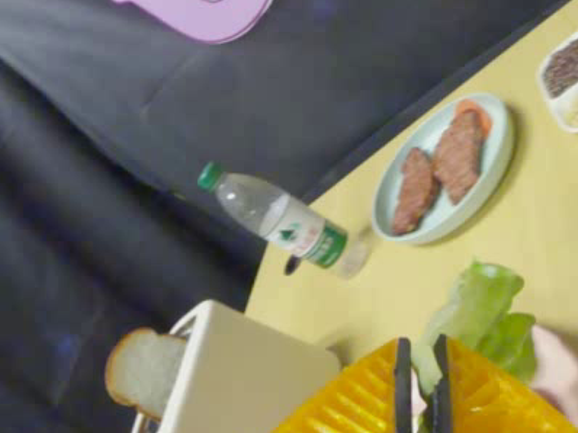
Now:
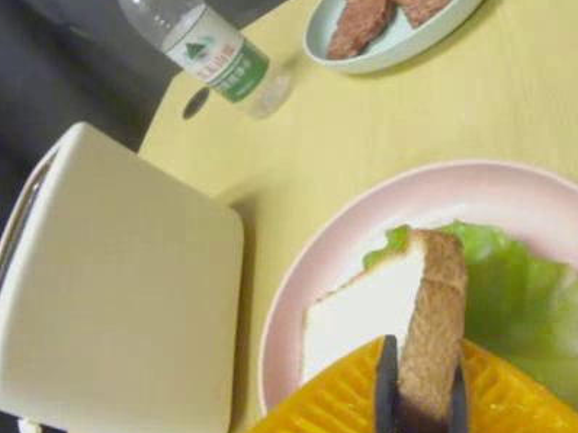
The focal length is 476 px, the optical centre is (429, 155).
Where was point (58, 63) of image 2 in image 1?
[166, 225]
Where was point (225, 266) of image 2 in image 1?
hidden
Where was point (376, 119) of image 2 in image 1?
[434, 282]
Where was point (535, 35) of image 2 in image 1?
[543, 202]
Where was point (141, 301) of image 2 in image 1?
[266, 427]
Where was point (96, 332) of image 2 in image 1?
out of view
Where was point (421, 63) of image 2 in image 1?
[463, 232]
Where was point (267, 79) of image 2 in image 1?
[348, 248]
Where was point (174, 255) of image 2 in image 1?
[289, 394]
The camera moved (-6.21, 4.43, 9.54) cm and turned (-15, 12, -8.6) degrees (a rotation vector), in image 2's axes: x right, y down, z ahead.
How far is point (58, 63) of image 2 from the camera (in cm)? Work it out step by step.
Match in image 1: (166, 225)
Lens distortion: too large to triangulate
Depth by eye ≈ 65.3 cm
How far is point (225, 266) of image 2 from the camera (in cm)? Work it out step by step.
Match in image 1: hidden, so can't triangulate
Depth by eye ≈ 30.6 cm
